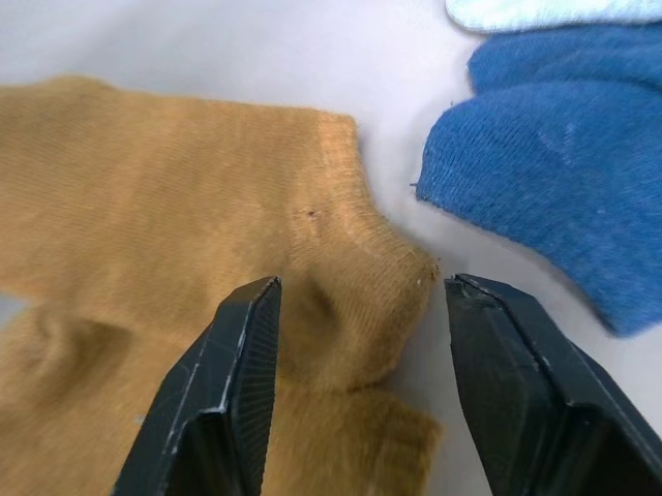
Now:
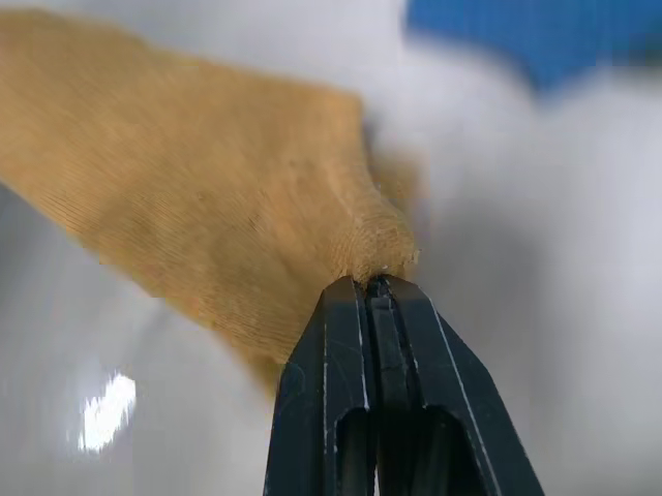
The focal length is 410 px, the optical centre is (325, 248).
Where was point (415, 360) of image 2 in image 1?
on the gripper
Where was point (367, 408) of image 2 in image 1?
on the gripper
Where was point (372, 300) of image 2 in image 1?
on the gripper
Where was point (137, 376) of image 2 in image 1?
out of view
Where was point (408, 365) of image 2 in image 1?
on the gripper
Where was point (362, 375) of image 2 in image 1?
on the gripper
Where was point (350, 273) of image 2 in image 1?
moved
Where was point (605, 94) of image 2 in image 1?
out of view
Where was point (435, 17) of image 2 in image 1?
[449, 177]
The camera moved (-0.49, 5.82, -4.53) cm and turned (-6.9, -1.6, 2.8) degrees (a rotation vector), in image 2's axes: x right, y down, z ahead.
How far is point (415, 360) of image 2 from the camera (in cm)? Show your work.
Match in image 1: it moves with the camera, so can't triangulate
Depth by eye ≈ 6.3 cm
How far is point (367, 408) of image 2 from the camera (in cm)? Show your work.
Match in image 1: it moves with the camera, so can't triangulate
Depth by eye ≈ 5.6 cm
